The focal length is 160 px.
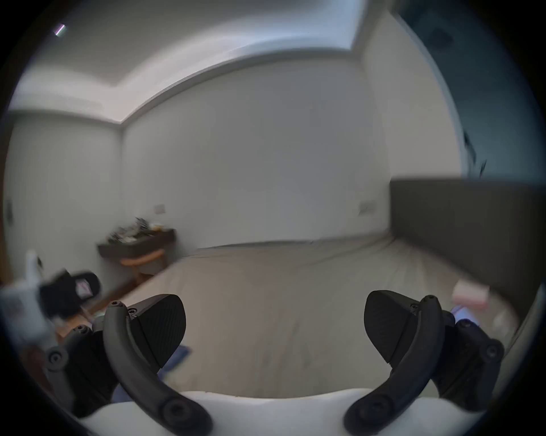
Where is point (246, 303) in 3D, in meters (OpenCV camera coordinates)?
(-0.126, 0.406, 0.704)

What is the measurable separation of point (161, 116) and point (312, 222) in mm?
2179

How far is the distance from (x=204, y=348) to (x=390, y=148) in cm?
187.0

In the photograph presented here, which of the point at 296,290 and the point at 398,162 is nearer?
the point at 296,290

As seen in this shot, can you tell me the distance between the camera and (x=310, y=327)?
50.5cm

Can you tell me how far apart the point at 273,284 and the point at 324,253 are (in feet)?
1.735

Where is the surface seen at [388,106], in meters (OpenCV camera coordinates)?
(1.019, -0.996, 0.954)

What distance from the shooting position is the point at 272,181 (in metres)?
1.422

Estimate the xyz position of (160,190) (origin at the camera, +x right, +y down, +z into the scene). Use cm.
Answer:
(-129.7, -32.2, 157.5)

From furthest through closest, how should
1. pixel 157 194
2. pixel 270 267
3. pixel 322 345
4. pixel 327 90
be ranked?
1. pixel 157 194
2. pixel 327 90
3. pixel 270 267
4. pixel 322 345

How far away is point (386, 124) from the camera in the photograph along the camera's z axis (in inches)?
42.36

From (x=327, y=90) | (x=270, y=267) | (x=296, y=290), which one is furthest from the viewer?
(x=327, y=90)

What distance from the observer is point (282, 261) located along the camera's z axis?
1.149 m

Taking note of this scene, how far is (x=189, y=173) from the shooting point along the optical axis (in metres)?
1.500

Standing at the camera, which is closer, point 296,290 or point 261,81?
point 296,290

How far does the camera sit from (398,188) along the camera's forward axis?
43.25 inches

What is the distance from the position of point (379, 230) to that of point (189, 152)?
2088 mm

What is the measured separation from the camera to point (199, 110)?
137.4 cm

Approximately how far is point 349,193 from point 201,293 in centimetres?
139.6

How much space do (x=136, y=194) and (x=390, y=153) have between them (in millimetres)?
2959

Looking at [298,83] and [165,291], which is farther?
[298,83]

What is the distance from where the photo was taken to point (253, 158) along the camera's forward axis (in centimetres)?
140.6

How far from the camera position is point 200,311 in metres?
0.633
